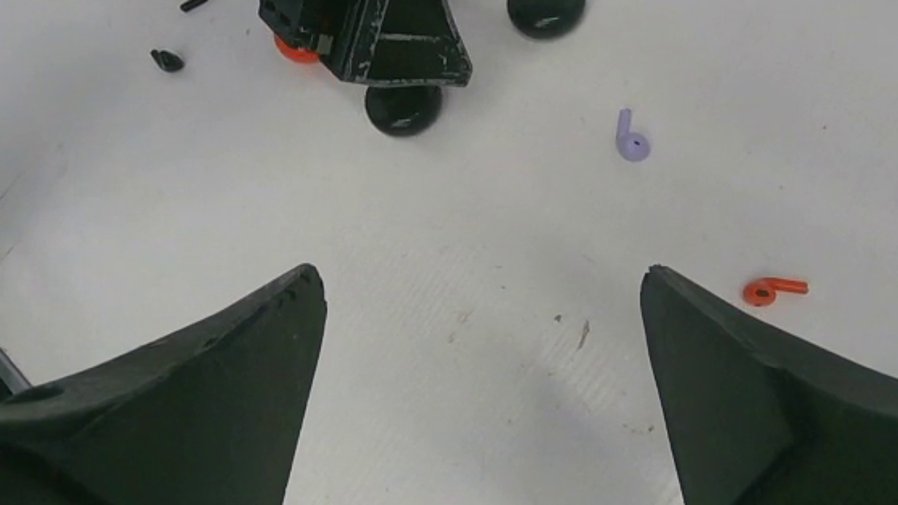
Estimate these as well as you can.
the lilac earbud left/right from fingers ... right 8cm
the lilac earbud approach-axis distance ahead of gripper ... 17cm
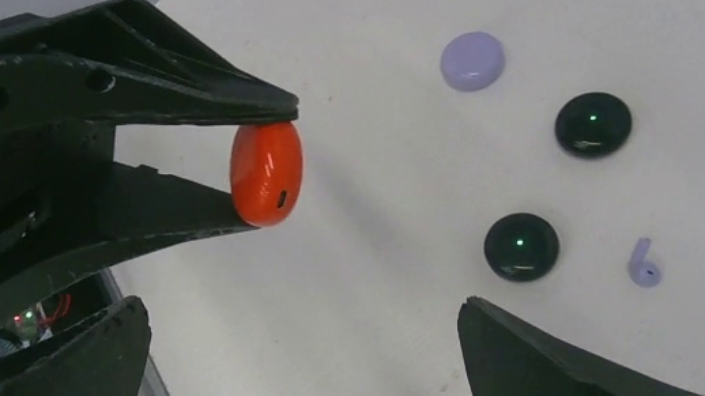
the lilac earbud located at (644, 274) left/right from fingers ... right 21cm
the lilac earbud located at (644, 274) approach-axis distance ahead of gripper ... 12cm
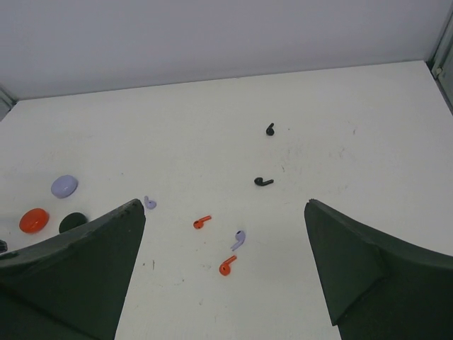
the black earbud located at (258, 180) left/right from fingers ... right 5cm
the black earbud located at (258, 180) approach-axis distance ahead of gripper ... 21cm
